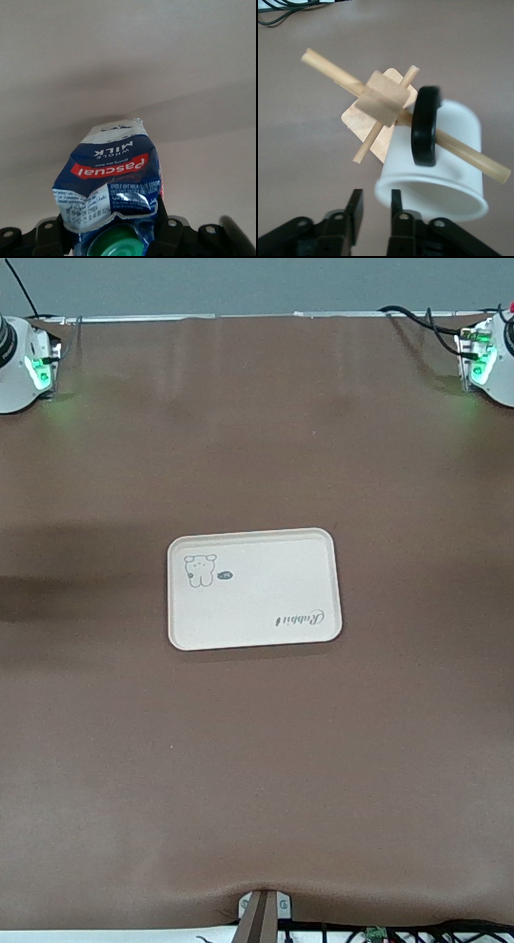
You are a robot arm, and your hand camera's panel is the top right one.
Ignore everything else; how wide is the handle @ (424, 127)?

0.015 meters

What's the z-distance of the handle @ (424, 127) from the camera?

0.131 meters

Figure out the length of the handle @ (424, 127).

0.057 meters

